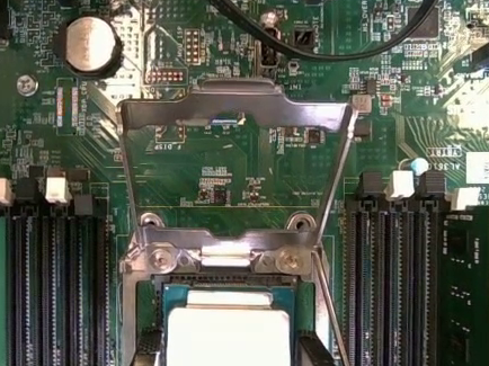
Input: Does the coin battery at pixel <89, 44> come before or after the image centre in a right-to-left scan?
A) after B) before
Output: A)
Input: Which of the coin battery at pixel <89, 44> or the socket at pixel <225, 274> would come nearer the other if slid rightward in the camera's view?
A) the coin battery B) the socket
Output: A)
